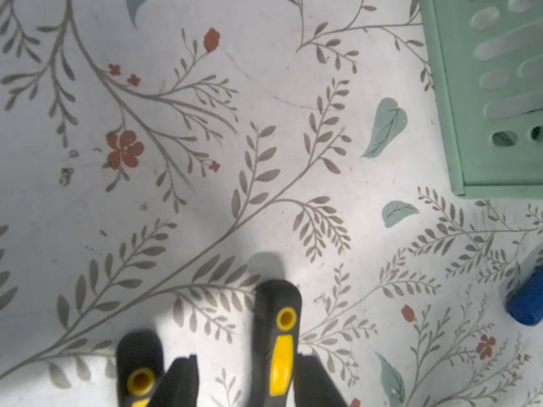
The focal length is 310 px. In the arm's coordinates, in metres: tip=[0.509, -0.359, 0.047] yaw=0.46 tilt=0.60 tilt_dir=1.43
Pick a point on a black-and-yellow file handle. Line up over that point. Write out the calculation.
Black-and-yellow file handle: pixel (277, 295)
Spot straight below the gripper: (217, 339)
Gap right in the picture ~ 0.021 m
Gap up in the picture ~ 0.017 m
Picture right, in the arm's axes = (cos(yaw), sin(yaw)) = (cos(0.46), sin(0.46)) = (0.896, 0.444)
Picture up, in the arm's axes = (-sin(yaw), cos(yaw)) = (-0.444, 0.896)
Move = gap right * picture right + gap up * picture up = 0.021 * (0.896, 0.444) + 0.017 * (-0.444, 0.896) = (0.011, 0.025) m
New position = tip + move = (0.509, -0.359) + (0.011, 0.025) = (0.520, -0.334) m
Length of the move = sqrt(0.011**2 + 0.025**2) = 0.027 m
Lined up to begin with (within 0.02 m)? 0.027 >= 0.02, so no
